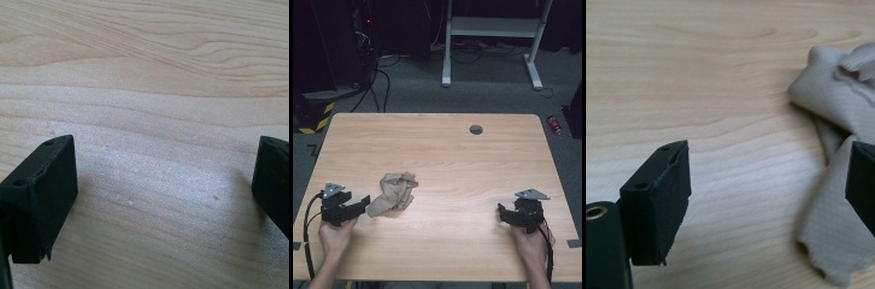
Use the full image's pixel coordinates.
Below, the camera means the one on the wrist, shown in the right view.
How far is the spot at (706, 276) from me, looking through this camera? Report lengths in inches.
4.4 inches
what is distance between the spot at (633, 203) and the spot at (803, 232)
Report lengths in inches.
3.3 inches
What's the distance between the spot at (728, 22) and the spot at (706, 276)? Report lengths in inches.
7.6 inches
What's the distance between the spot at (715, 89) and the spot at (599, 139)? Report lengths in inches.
3.0 inches
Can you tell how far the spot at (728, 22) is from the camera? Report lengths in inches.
8.7 inches
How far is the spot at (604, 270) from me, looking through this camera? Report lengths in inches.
1.9 inches
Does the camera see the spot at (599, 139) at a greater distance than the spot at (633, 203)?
yes
